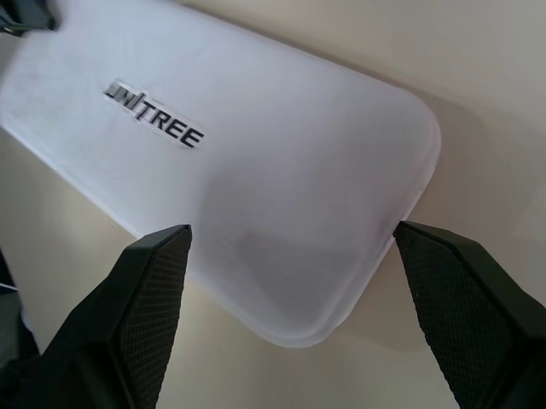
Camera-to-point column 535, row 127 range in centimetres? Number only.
10.2
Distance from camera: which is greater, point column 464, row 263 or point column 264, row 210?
point column 264, row 210
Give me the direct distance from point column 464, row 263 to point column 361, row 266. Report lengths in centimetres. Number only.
3.2
